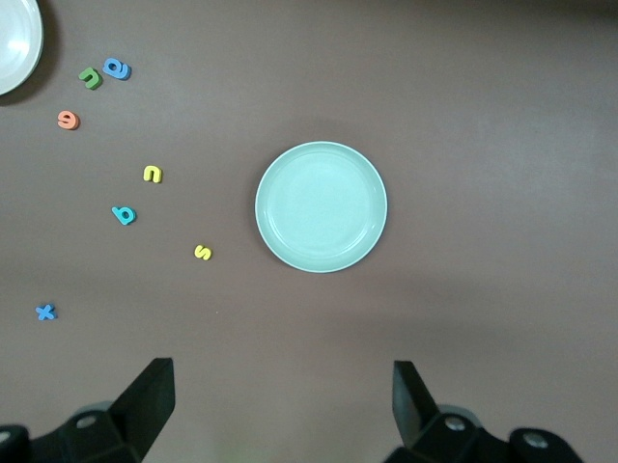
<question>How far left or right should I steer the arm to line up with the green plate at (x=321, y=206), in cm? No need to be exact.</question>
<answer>3cm right.</answer>
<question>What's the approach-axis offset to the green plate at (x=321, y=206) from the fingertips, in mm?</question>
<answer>Looks like 425mm.</answer>
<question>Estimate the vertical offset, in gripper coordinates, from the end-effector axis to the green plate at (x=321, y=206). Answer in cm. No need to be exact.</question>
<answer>The gripper should go 5cm up.</answer>
